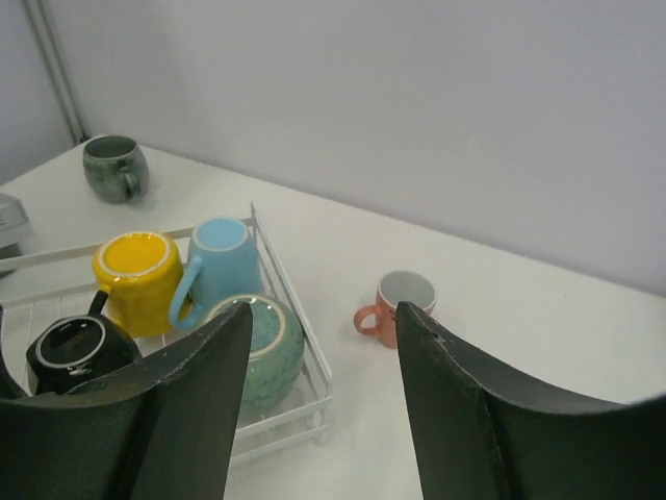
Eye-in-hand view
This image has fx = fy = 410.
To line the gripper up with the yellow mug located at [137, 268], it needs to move 0.187 metres left.
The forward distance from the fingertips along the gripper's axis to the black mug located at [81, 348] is 0.060 metres.
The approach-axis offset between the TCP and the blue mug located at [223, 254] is 0.180 metres.
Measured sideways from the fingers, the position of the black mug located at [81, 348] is 0.184 metres left.
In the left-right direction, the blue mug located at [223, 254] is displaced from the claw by 0.105 metres left.
